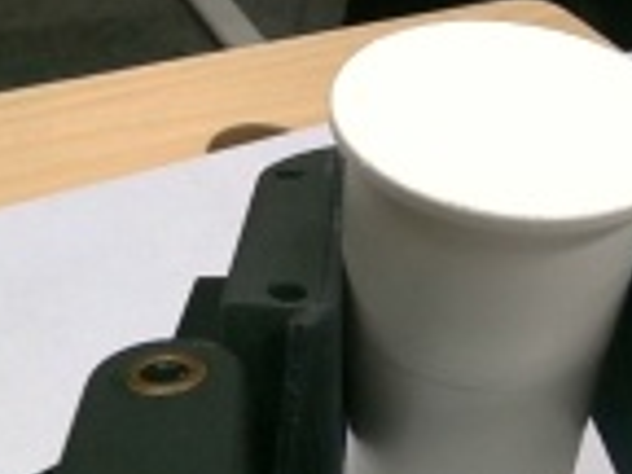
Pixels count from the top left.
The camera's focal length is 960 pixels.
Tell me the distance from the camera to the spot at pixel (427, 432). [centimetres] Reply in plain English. Looks like 9.3 centimeters.
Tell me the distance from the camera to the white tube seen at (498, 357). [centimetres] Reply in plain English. The camera is 8.6 centimeters from the white tube seen at (498, 357).
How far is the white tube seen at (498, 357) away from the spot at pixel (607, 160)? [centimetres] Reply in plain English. roughly 2.0 centimeters
